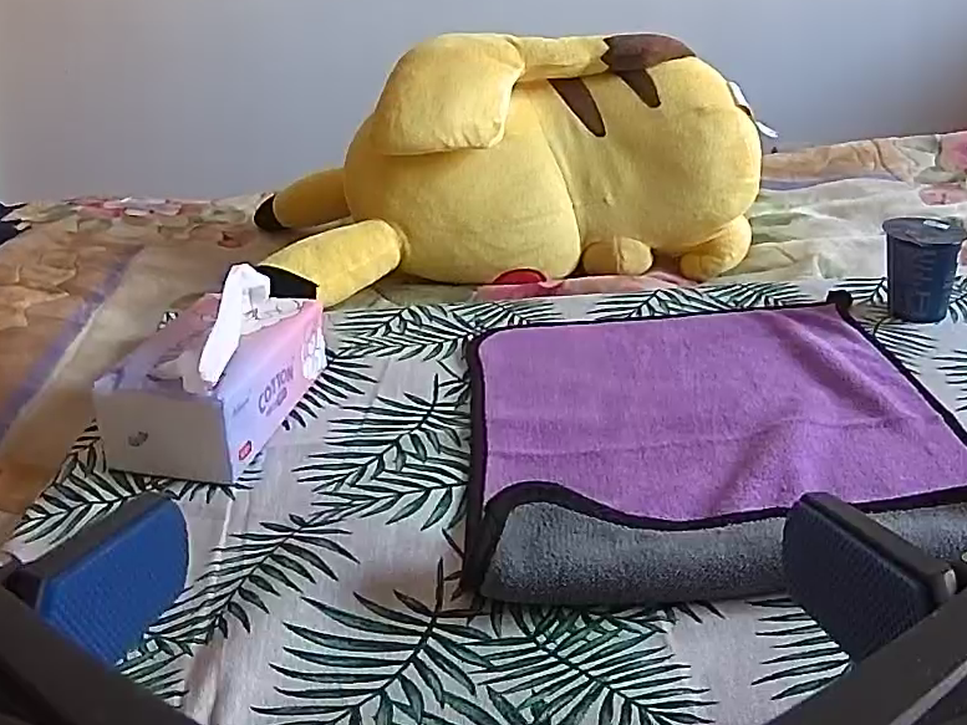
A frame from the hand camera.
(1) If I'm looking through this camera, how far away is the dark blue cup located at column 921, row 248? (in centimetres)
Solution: about 62.3 cm
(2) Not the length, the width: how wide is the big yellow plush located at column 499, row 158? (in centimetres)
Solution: about 21.3 cm
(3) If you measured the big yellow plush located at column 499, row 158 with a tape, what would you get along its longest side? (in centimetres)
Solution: about 44.7 cm
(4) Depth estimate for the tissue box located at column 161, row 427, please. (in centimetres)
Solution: about 47.9 cm
